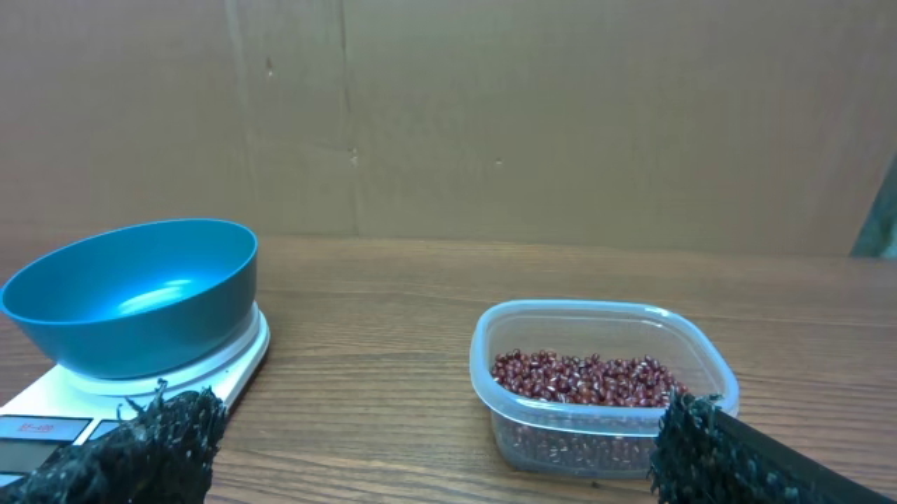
Question: Hey, is the scale at (63, 410) at most 0.7 m away from the gripper's fingertips if you measure in a straight line?
Answer: Yes.

Question: is the scale at (63, 410) down or up from the bowl at (142, 324) in the frame
Answer: down

Question: Holding the gripper in place, would the bowl at (142, 324) need a rightward shift to come in line with it?
Answer: Yes.

Question: Is it true that advancing the gripper 0.2 m would make its fingertips overshoot the bowl at (142, 324)?
Answer: Yes.

